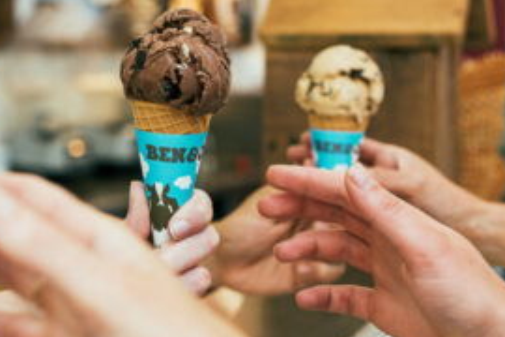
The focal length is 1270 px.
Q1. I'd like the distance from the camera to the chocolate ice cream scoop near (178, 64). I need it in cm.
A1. 80 centimeters

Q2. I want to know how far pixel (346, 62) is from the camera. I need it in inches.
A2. 40 inches

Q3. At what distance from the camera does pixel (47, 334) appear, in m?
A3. 0.63 meters

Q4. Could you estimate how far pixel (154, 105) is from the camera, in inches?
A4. 32 inches

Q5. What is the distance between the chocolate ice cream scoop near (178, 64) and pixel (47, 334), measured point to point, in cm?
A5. 24 centimeters

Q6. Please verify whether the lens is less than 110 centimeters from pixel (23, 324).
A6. Yes

